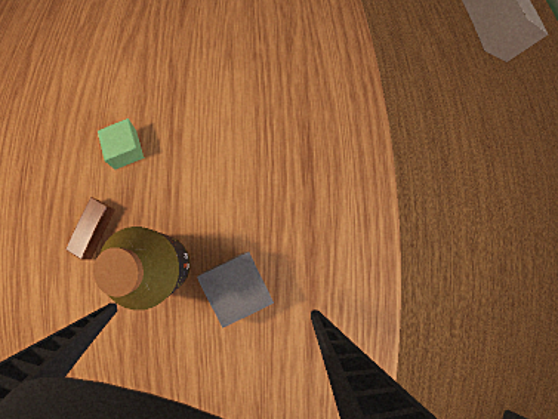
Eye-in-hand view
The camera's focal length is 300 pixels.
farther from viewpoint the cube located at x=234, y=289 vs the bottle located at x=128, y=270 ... cube
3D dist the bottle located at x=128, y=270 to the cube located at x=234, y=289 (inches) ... 4.9
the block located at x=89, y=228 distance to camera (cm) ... 27.3
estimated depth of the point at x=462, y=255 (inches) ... 52.2
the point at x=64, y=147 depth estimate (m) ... 0.303
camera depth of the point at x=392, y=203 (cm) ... 37.7
